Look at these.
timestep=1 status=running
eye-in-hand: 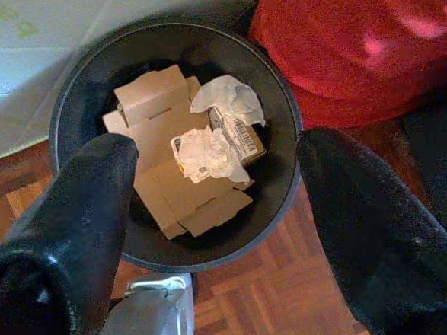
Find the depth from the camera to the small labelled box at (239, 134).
Close to 46.9 centimeters.
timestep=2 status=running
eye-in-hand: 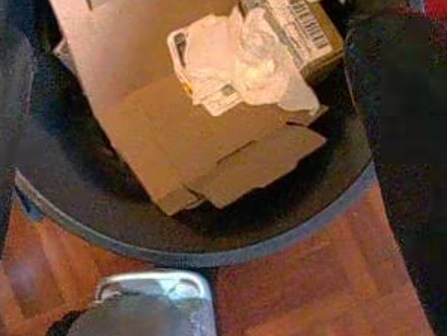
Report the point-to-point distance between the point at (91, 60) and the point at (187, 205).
It's about 15.1 centimeters.
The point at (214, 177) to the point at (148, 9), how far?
Best guess: 15.5 centimeters.
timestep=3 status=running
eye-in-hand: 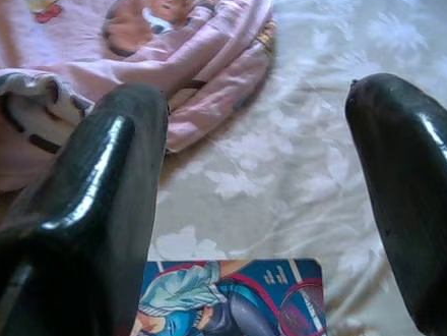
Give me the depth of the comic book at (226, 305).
Approximately 34.7 centimeters.
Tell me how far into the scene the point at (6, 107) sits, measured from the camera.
Around 38.3 centimeters.
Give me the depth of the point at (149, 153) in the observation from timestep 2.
Estimated at 52.2 centimeters.
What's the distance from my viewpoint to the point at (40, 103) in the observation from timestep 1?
44.2 centimeters or so.
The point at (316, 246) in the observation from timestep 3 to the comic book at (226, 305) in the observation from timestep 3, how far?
About 10.1 centimeters, straight-line.
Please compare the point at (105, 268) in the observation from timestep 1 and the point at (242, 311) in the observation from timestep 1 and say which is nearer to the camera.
The point at (105, 268) in the observation from timestep 1 is closest.
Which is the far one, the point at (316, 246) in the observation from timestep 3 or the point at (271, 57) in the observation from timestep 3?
The point at (271, 57) in the observation from timestep 3 lies farther out.
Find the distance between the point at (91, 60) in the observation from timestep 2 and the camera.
About 50.6 centimeters.
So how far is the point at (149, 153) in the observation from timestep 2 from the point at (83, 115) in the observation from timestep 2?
~6.7 centimeters
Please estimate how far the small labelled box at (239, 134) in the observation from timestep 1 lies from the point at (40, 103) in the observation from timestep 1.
29.9 centimeters or so.
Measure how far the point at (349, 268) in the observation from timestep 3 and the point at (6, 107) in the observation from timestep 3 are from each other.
About 34.4 centimeters.
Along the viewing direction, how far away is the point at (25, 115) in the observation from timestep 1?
Roughly 45.8 centimeters.
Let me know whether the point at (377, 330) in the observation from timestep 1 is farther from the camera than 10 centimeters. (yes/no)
no
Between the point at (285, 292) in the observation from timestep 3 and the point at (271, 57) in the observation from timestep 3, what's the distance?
Best guess: 31.7 centimeters.
